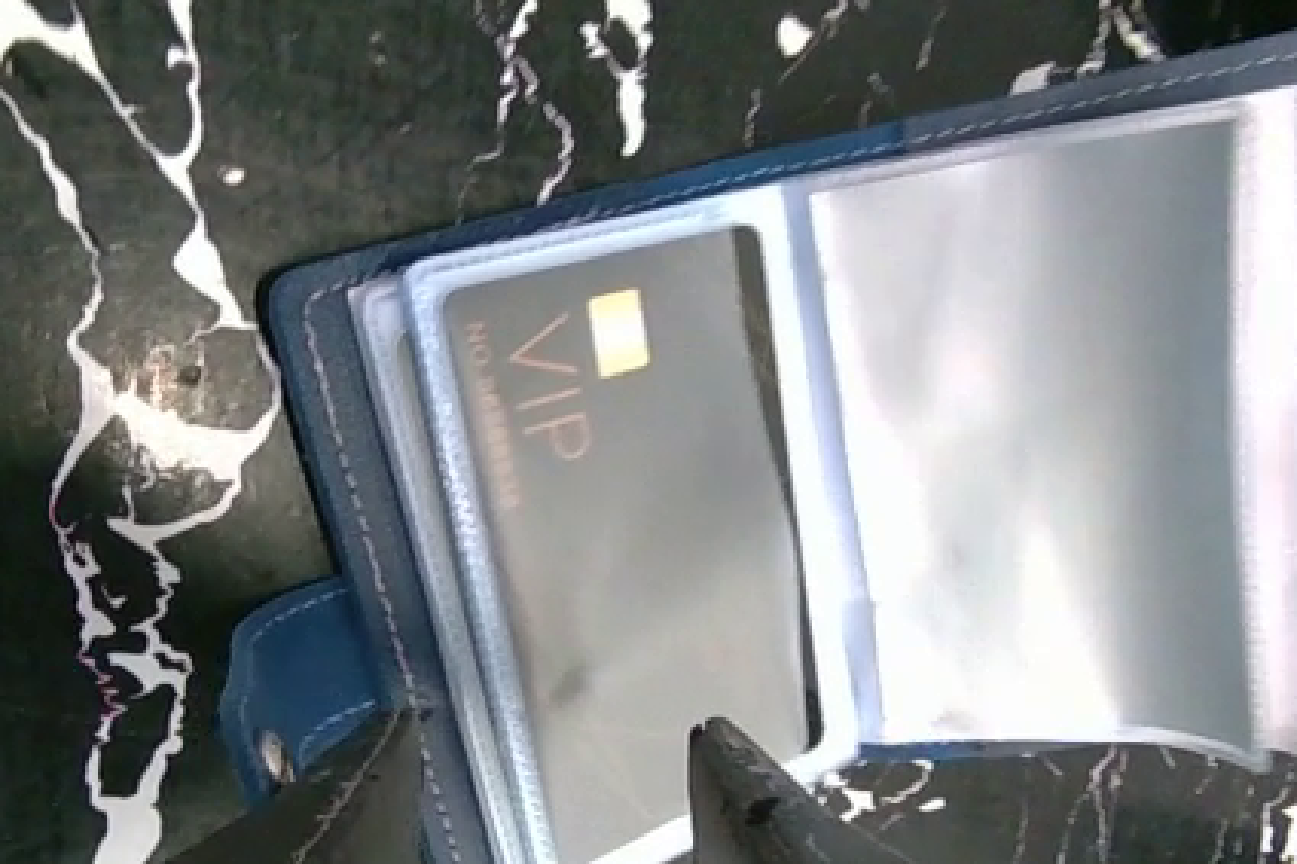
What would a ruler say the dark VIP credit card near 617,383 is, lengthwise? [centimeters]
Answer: 8.2 cm.
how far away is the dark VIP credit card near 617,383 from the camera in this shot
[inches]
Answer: 6.5 in.
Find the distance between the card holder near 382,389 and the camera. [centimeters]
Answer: 15.2 cm.
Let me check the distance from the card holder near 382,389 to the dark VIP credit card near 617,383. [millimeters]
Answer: 34 mm.
